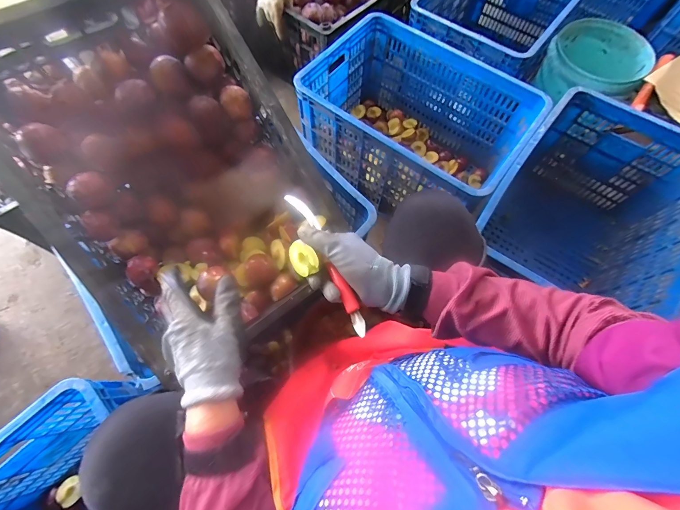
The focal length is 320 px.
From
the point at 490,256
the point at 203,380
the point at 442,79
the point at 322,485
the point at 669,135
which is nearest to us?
the point at 322,485

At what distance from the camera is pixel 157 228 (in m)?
0.54

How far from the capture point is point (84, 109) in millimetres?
451

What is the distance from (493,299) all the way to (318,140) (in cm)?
71.4

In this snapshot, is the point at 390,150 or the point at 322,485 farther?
the point at 390,150

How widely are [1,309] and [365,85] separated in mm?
1276

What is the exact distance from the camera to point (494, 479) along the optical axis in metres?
0.18

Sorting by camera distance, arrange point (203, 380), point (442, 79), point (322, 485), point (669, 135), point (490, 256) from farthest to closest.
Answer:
1. point (442, 79)
2. point (669, 135)
3. point (490, 256)
4. point (203, 380)
5. point (322, 485)

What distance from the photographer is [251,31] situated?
1082 millimetres

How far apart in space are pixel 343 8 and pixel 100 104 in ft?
2.78

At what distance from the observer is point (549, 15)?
3.760 feet

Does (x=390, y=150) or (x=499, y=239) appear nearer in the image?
(x=390, y=150)

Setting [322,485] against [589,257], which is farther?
[589,257]

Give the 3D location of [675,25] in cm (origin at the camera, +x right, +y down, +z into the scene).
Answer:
(105.2, -72.3, 101.2)

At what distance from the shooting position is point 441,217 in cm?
52.4

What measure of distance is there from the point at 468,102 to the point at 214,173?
0.76 metres

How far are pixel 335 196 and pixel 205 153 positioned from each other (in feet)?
0.97

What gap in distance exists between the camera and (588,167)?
2.846 ft

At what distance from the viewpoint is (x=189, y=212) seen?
0.57 meters

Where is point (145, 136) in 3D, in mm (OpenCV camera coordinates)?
(-307, -186, 494)

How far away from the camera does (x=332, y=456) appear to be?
0.27m

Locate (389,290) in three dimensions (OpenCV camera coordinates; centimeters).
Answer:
(5.6, 4.0, 36.5)

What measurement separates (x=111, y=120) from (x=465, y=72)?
0.83 meters
